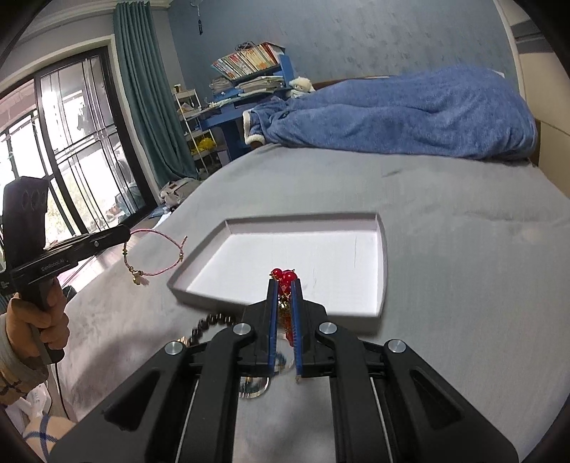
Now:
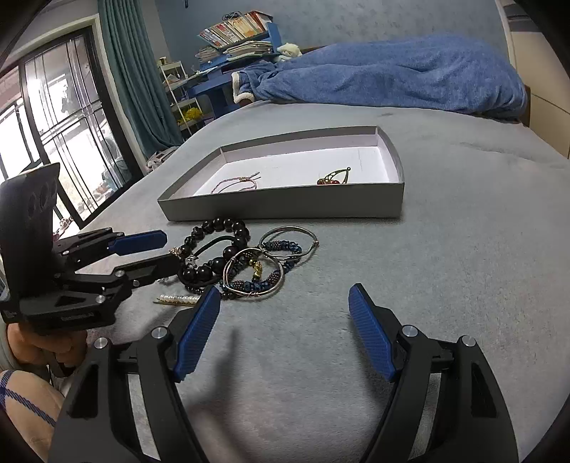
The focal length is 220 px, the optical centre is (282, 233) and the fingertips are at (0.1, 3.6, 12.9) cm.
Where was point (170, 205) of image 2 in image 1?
[179, 291]
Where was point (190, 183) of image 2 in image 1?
[197, 260]
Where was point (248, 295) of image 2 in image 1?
[241, 394]
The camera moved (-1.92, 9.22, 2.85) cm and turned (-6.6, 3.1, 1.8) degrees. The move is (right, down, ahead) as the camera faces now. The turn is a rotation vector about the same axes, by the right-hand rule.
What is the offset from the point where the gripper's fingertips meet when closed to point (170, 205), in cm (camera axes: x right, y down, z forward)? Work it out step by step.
Match in image 1: (179, 291)
Lens distortion: too large to triangulate
Depth ~ 25.4 cm
Right of the camera ~ -14.3 cm
Down from the camera ~ -3.6 cm
Offset = (right, down, depth) - fingertips = (-14.3, -3.6, 25.4) - (0.1, 3.6, 12.9) = (-14.4, -7.2, 12.5) cm
Between the fingers? no
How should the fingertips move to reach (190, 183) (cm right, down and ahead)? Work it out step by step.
Match in image 1: (197, 260)
Lens distortion: too large to triangulate
Depth ~ 32.2 cm
Right of the camera ~ -14.7 cm
Down from the camera ~ -8.1 cm
Offset = (right, down, depth) - fingertips = (-14.7, -8.1, 32.2) - (0.1, 3.6, 12.9) = (-14.8, -11.7, 19.3) cm
Between the fingers? no
